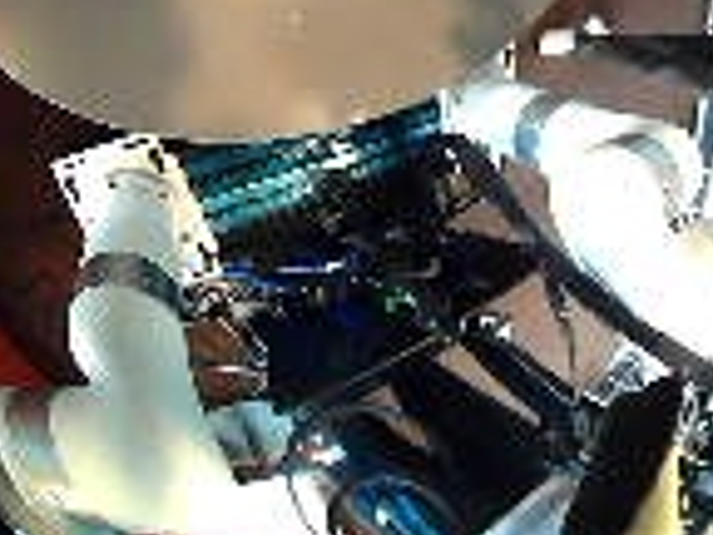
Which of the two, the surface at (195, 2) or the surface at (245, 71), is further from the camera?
surface at (245, 71)
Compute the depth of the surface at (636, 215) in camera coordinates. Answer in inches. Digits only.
9.2
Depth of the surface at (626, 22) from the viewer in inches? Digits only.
50.9
